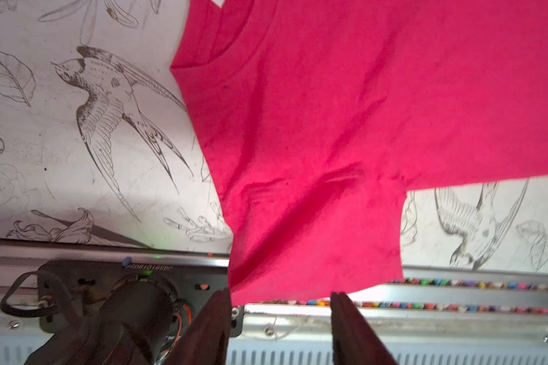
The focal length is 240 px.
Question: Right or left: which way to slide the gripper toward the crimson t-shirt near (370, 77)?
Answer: Right.

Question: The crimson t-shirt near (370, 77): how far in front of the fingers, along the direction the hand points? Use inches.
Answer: About 7.3 inches.

